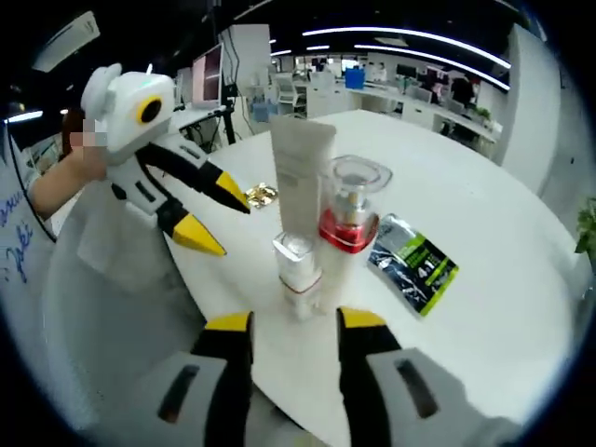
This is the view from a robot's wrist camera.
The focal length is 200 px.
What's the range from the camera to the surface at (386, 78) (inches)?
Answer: Around 134.9 in.
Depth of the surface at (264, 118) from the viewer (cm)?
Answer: I'd estimate 312.9 cm.
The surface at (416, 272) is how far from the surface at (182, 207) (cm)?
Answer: Close to 28.8 cm.
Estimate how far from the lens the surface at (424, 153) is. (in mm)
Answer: Roughly 531 mm from the viewpoint.
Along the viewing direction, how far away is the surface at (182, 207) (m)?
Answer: Roughly 0.145 m.
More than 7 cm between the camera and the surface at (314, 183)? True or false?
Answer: true
